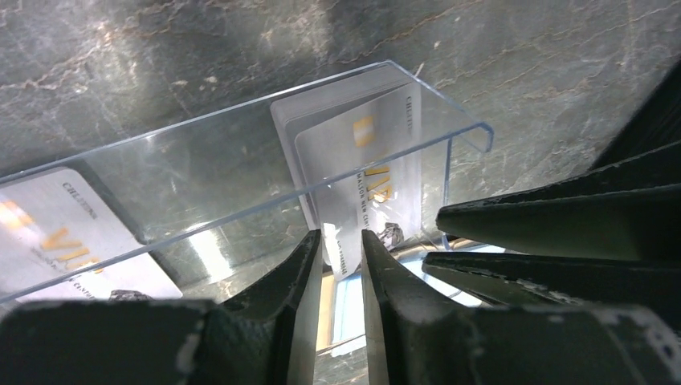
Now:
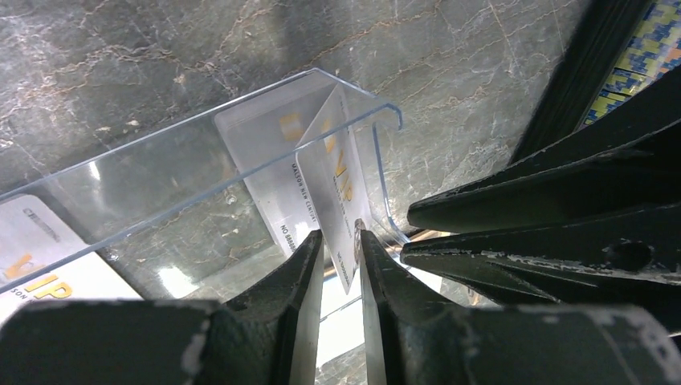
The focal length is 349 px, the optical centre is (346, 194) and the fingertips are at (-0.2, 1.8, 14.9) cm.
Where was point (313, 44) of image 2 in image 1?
[418, 9]
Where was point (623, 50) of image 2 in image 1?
out of view
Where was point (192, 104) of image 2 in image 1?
[276, 65]
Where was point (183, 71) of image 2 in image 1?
[273, 26]
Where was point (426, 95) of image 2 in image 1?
[525, 82]
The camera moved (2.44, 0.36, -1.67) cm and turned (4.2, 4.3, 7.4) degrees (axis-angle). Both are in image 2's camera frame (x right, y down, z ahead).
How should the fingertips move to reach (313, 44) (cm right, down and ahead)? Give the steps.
Match in image 1: (418, 9)
Lens distortion: small
Without the rotation = (418, 9) rotated by (-4.2, -4.3, -7.4) degrees = (367, 37)
Shift in x = 367 - 313 = 54 px
Pixels from centre = 367 - 346 = 21 px
Depth = (focal length * move right - pixels from centre * move ahead) / shift = (349 * 2.44 - 21 * (-1.67)) / 54 = (851.56 - (-35.07)) / 54 = 886.63 / 54 = 16.4 cm
Right of the camera = (x - centre x) * depth / focal length = (313 - 346) * 16.4 / 349 = -1.6 cm
Down from the camera = (y - centre y) * depth / focal length = (44 - 194) * 16.4 / 349 = -7.0 cm
From the fingertips = (right, down, depth) - fingertips = (-1.6, -7.0, 16.4) - (-0.2, 1.8, 14.9) = (-1.4, -8.8, 1.5) cm
Between the fingers? no
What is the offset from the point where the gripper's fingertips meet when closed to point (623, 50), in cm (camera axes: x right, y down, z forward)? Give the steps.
Match in image 1: out of view, so can't triangulate
Depth: about 22.8 cm
Right of the camera: about 18.4 cm
Down from the camera: about -9.6 cm
From the fingertips = (right, down, depth) - fingertips = (18.4, -9.6, 22.8) - (-0.2, 1.8, 14.9) = (18.6, -11.4, 7.9) cm
Between the fingers? no
